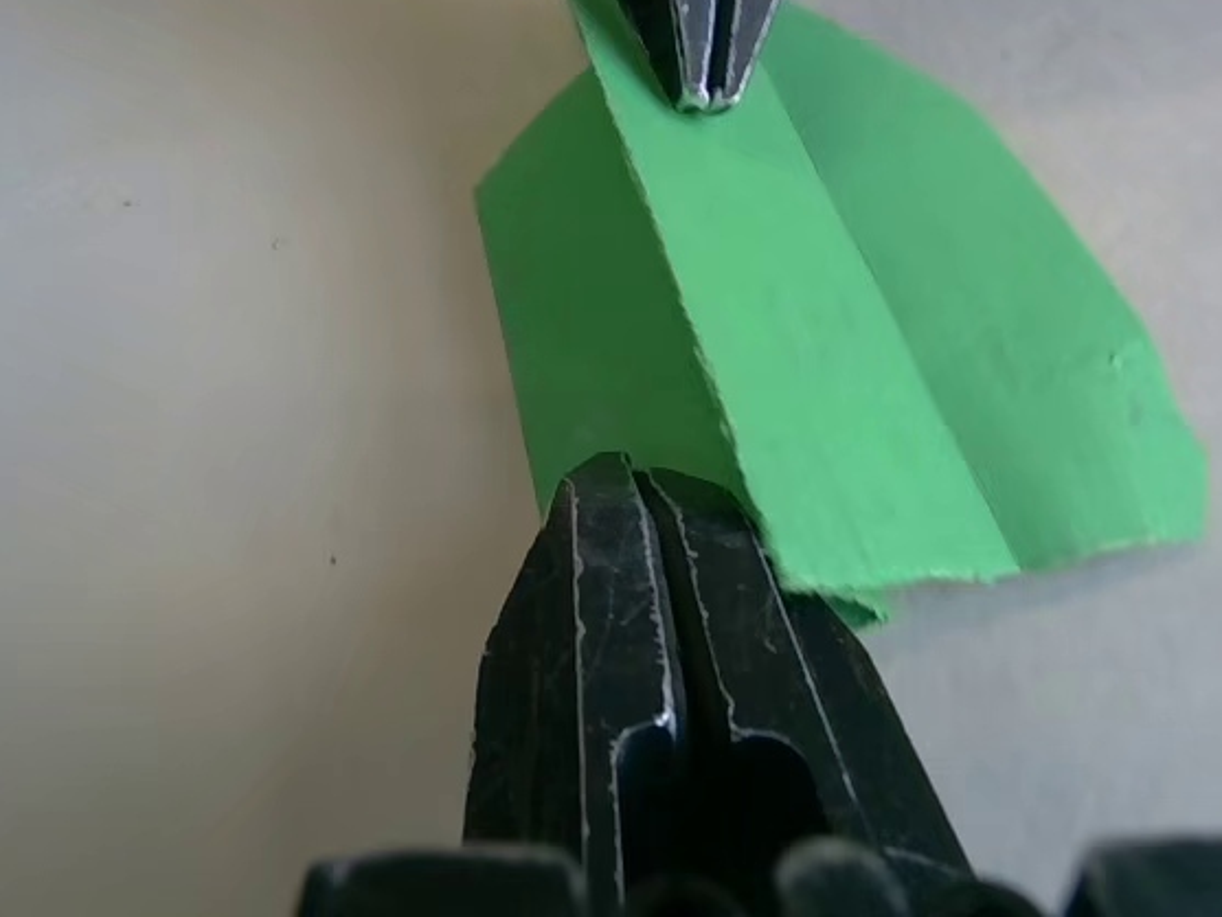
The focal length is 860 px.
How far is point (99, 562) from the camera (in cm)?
10.1
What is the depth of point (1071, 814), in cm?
9.0
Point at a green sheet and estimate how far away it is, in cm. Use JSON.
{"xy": [810, 297], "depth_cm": 9.3}
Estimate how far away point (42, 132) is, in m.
0.132
